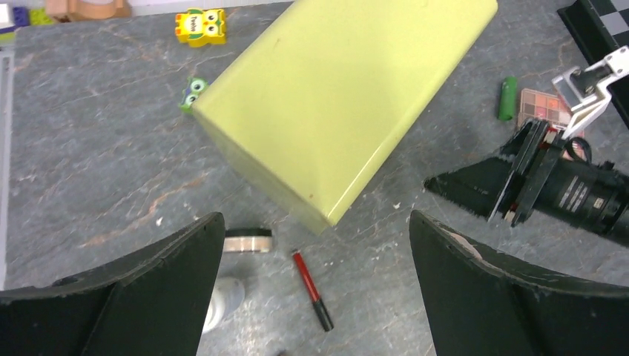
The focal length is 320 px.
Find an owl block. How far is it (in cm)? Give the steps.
Position in the image: (199, 30)
Edges: (176, 27), (225, 27)
Size in pixels = 225 - 176 = 49 px
True size ≈ 7.0 cm
Distance = focal length · true size / size in pixels = 320 · 7.0 / 49 = 45.7 cm
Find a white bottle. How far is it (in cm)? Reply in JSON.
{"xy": [228, 293], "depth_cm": 31.9}
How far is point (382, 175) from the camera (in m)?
0.45
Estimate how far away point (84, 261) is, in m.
0.40
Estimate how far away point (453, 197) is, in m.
0.33
